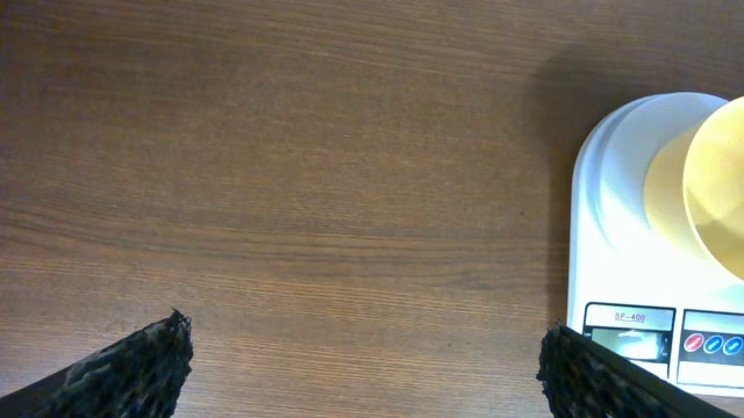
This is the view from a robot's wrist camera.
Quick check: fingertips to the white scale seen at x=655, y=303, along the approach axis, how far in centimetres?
14.3cm
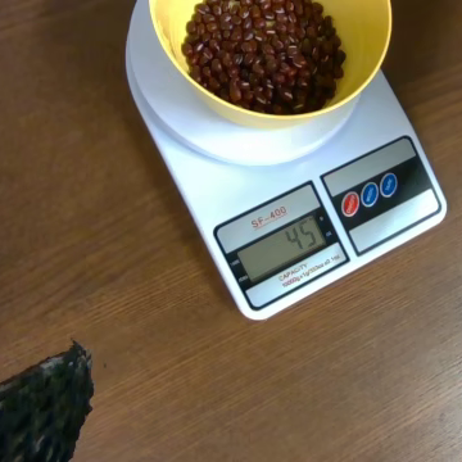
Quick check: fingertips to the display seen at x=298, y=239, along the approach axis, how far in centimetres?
15.6cm
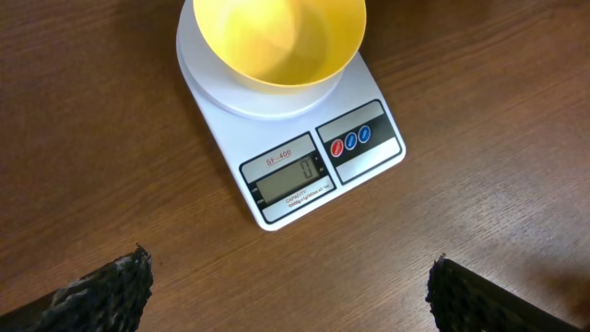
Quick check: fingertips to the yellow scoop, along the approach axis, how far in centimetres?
19.3cm
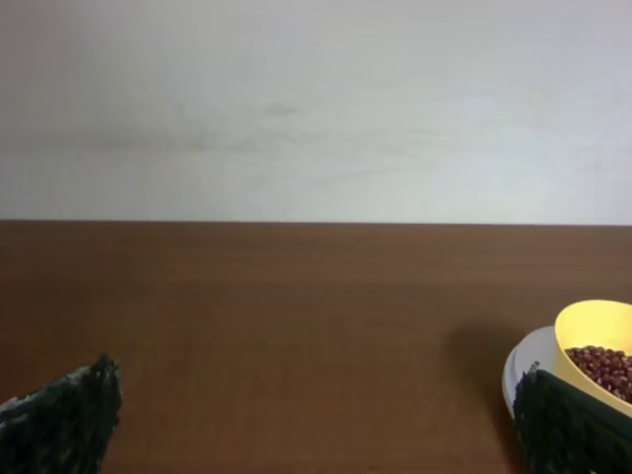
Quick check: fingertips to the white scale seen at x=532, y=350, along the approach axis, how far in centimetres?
23.0cm
